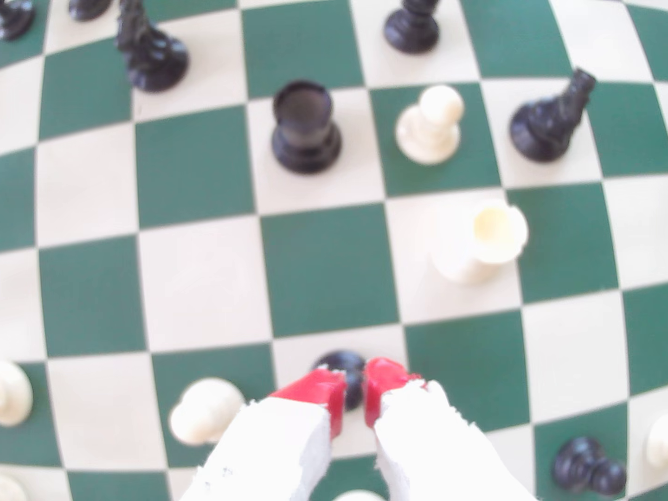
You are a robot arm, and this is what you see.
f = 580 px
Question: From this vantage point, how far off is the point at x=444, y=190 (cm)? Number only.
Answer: 16.9

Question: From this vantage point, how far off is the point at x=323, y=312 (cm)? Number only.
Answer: 16.4

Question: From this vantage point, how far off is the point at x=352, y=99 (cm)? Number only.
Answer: 17.4

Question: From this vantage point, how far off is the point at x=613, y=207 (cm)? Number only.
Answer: 16.9

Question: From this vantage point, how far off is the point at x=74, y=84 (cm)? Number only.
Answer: 17.5

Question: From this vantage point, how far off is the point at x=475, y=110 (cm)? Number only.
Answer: 17.3

